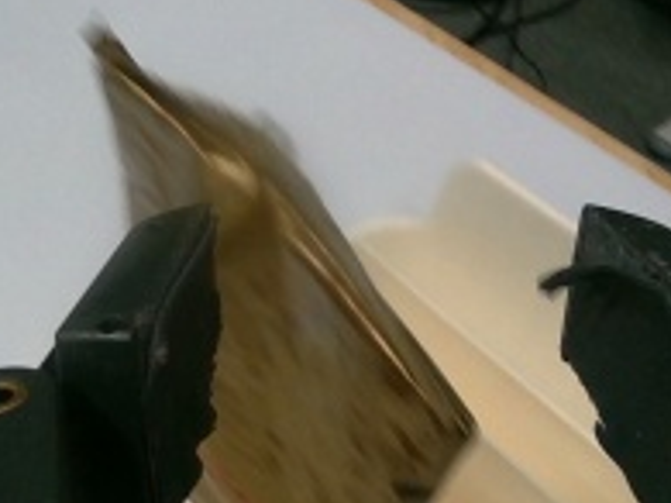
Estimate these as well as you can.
From the viewpoint, pixel (73, 294) is farther than pixel (541, 377) by approximately 0.07 meters.
Pixel (476, 94) has a depth from the camera of 0.44 meters.
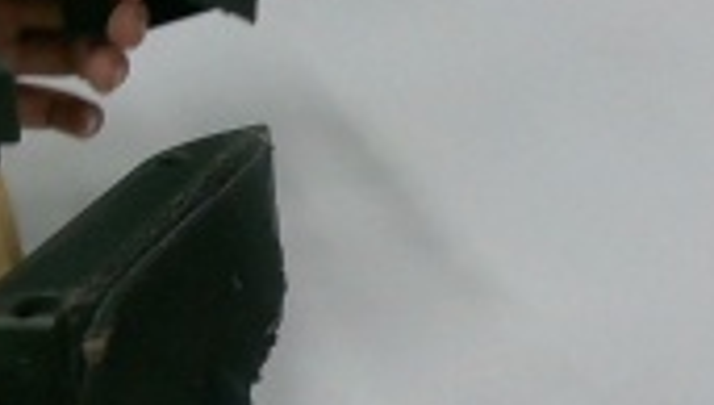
From the viewpoint, pixel (235, 35) is farther than pixel (599, 315) by approximately 0.23 meters.
Pixel (657, 198) has a depth from the camera of 0.41 meters.
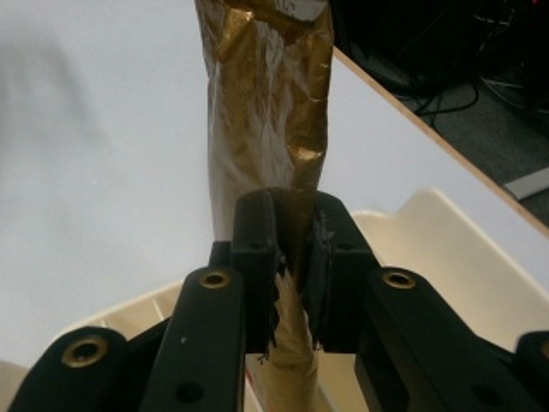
From the viewpoint, pixel (426, 145) is farther than pixel (115, 289) by approximately 0.15 meters.
Pixel (527, 129) has a depth from the camera of 1.62 meters.
